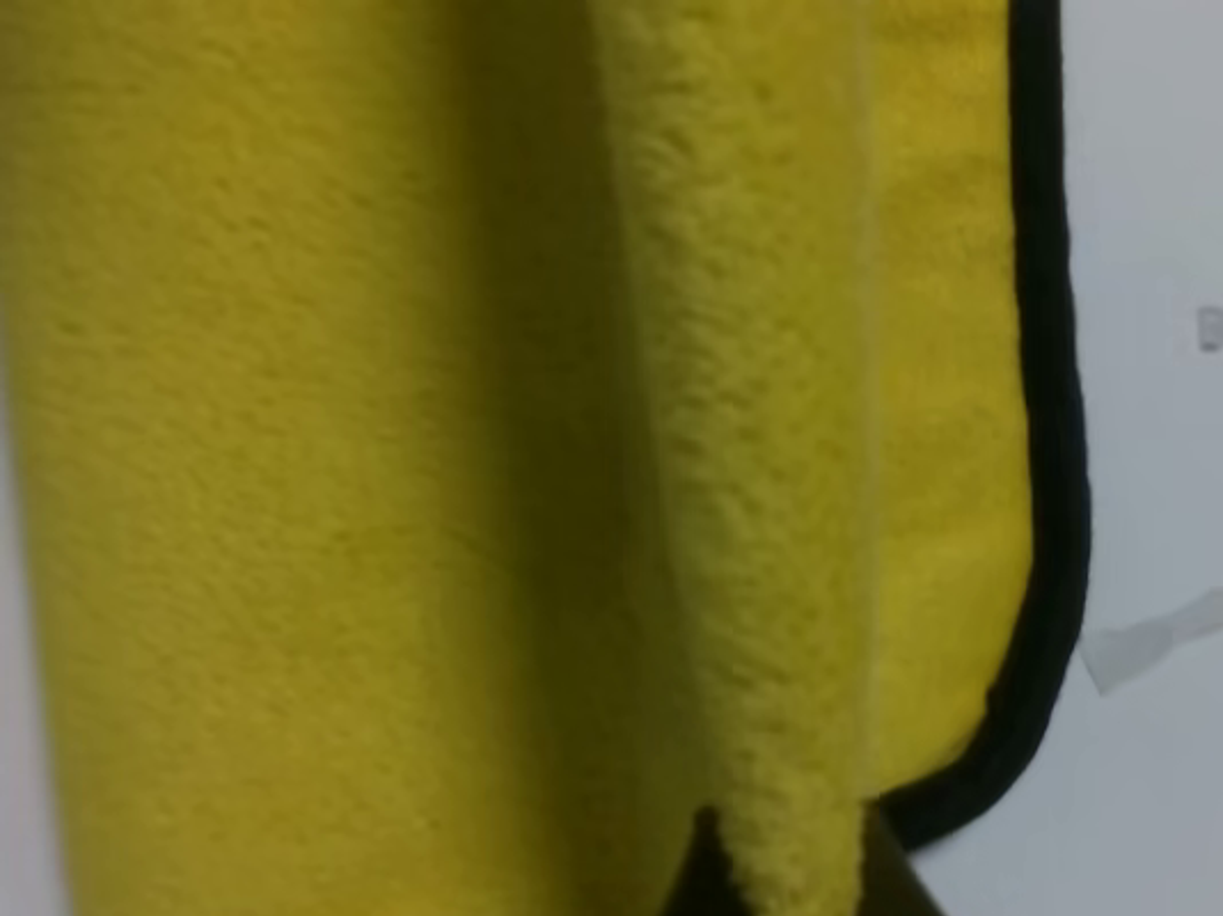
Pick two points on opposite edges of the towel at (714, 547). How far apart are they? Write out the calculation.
Real span ~ 14.5 cm
Endpoints: (28, 547), (1086, 547)
Span in the image = 1086 - 28 = 1058 px
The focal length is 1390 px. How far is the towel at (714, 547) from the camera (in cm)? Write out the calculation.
Distance = focal length * real span / span in the image = 1390 * 14.5 / 1058 = 19.1 cm
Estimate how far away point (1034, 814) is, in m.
0.219
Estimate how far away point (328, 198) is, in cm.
16.9
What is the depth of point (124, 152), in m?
0.161
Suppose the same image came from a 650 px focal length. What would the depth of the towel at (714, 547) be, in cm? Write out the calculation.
Distance = focal length * real span / span in the image = 650 * 14.5 / 1058 = 8.9 cm
